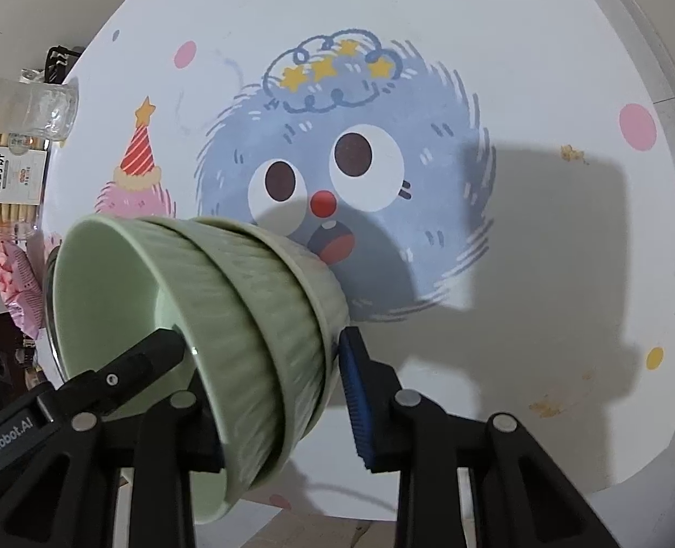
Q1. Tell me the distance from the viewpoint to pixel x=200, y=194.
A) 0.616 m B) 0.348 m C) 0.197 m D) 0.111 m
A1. C

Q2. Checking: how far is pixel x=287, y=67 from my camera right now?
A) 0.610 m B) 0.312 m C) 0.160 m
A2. C

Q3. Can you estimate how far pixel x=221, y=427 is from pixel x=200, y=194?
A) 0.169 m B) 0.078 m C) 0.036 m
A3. A

